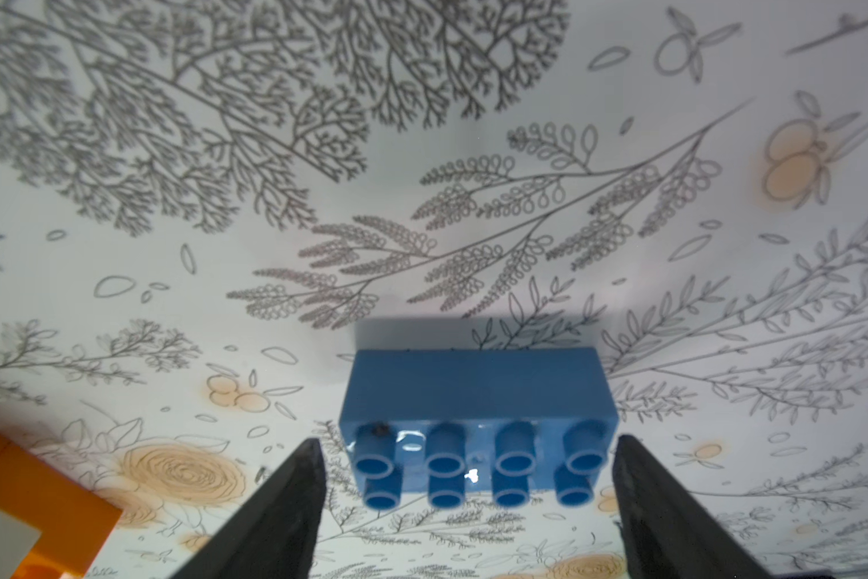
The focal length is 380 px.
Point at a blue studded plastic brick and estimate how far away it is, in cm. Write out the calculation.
Pixel: (456, 423)
Endpoints: (341, 430), (615, 428)
Size in the image = √((615 − 341)² + (430 − 428)²) = 274 px
Real size ≈ 6.0 cm
Distance = focal length × real size / size in the image = 380 × 6.0 / 274 = 8.3 cm
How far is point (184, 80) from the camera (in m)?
0.06
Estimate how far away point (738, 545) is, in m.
0.06
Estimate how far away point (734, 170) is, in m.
0.07
